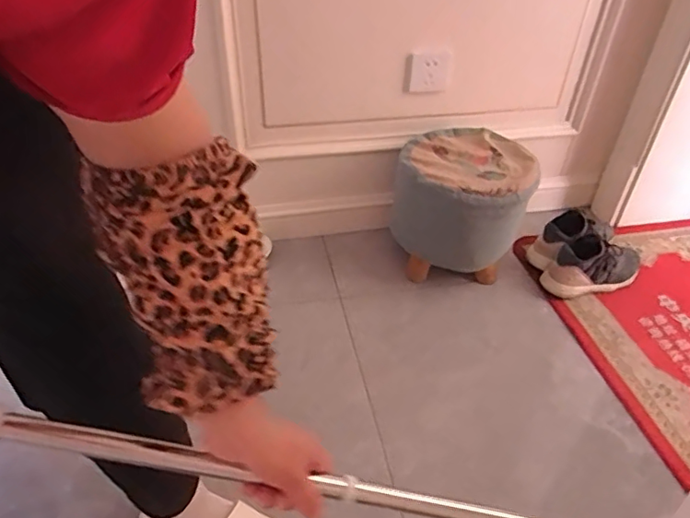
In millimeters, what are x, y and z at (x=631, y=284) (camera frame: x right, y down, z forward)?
(646, 57, 1192)

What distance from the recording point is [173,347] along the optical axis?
0.379m

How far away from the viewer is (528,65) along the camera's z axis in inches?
58.95

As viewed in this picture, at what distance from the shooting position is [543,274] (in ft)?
3.925

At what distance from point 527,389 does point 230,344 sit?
771mm

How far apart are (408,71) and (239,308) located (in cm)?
92.0

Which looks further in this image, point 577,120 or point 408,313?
point 577,120

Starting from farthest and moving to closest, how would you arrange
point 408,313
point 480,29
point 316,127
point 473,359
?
point 480,29 → point 316,127 → point 408,313 → point 473,359

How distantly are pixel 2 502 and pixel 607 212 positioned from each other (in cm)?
145.0

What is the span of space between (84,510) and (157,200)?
70.0 centimetres

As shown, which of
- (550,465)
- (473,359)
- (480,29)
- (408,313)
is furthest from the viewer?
(480,29)

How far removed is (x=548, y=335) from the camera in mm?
1072

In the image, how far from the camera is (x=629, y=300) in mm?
1172

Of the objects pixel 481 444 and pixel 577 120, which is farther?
pixel 577 120

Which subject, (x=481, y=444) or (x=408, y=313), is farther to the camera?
(x=408, y=313)

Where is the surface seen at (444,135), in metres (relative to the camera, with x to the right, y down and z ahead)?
(0.222, -0.275, 1.184)

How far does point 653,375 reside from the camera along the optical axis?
3.350 ft

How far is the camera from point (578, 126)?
4.781ft

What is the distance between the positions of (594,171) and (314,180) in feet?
2.490

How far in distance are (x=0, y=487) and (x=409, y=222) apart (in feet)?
2.873

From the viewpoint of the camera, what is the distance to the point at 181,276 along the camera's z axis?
1.188 ft

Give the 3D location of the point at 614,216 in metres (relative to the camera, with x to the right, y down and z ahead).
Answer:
(0.710, -0.113, 1.391)

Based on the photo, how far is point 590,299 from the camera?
3.822ft
